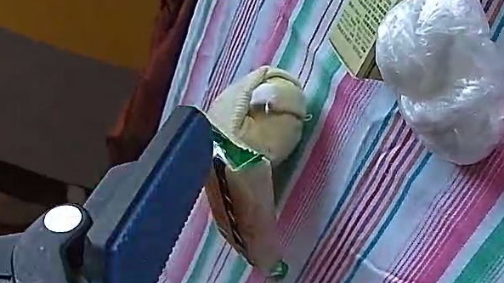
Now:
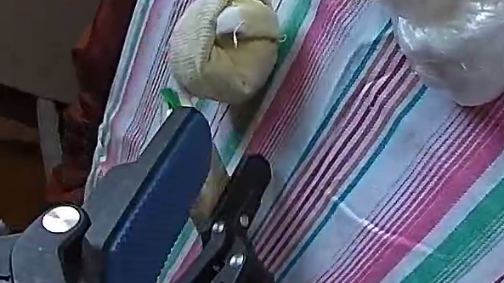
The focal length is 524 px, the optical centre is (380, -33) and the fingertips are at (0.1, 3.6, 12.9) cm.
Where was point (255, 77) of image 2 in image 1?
[279, 150]
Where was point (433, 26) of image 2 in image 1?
[428, 101]
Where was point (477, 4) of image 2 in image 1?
[463, 80]
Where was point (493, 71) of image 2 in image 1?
[480, 135]
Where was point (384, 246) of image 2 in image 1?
out of view
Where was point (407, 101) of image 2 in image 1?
[416, 166]
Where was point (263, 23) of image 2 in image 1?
[291, 100]
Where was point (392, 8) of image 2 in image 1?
[395, 88]
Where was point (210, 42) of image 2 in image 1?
[244, 112]
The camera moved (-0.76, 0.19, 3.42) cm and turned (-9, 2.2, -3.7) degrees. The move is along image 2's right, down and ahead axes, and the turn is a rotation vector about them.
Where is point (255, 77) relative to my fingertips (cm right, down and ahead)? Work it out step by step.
In image 1: (279, 150)
Lens distortion: too large to triangulate
Estimated depth ≈ 24.1 cm
Right of the camera ≈ -6.0 cm
Down from the camera ≈ 5.2 cm
Offset = (right, down, depth) - fingertips = (-6.0, 5.2, 24.1) - (0.1, 3.6, 12.9) = (-6.1, 1.6, 11.2) cm
Is that point where the fingertips would close? no
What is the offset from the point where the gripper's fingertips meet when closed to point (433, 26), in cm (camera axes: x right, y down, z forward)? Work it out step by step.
In image 1: (428, 101)
Lens distortion: small
Without the rotation = (428, 101) rotated by (9, -2.2, 3.7) degrees = (401, 18)
Parallax in x = 401 - 433 = -32 px
Pixels from centre = 401 - 380 = 21 px
Depth = (focal length * move right - pixels from centre * move ahead) / parallax = (524 * (-0.76) - 21 * 3.42) / (-32) = (-398.24 - 71.82) / (-32) = -470.06 / (-32) = 14.7 cm
Right of the camera = (x - centre x) * depth / focal length = (433 - 380) * 14.7 / 524 = 1.5 cm
Down from the camera = (y - centre y) * depth / focal length = (26 - (-33)) * 14.7 / 524 = 1.7 cm
Offset = (right, down, depth) - fingertips = (1.5, 1.7, 14.7) - (0.1, 3.6, 12.9) = (1.4, -1.9, 1.8) cm
Is that point where the fingertips would close? no
